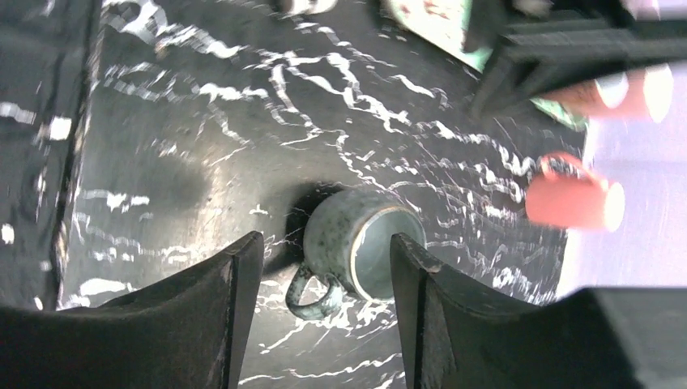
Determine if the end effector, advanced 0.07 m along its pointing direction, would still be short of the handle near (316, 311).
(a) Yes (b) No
(b)
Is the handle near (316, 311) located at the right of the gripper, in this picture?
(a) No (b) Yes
(a)
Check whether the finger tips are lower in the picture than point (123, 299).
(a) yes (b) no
(b)
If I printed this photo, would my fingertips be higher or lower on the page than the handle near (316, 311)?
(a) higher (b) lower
(a)
